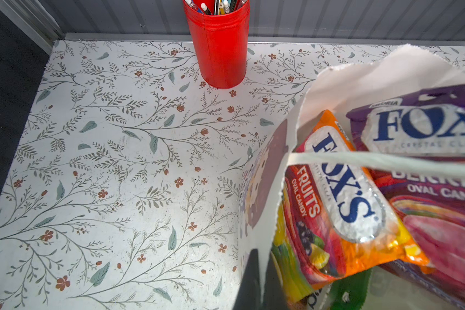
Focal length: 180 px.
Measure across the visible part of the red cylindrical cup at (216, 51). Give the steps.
Actual size ~ 14.1 cm
Opposite edges: (216, 15), (216, 87)
Apparent size = 87 - 15 = 72 px
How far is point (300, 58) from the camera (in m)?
0.475
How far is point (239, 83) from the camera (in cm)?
42.9
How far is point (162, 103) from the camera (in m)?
0.393
